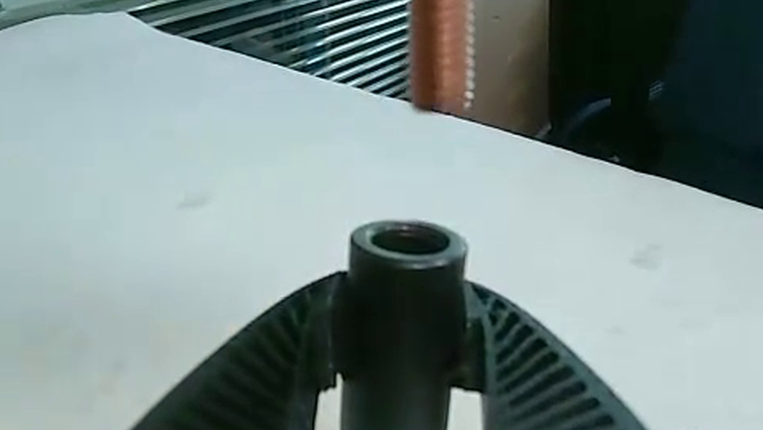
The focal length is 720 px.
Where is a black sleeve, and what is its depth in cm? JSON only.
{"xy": [401, 329], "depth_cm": 12.6}
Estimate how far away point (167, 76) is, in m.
0.68
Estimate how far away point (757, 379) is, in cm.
33.5
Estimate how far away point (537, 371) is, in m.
0.11
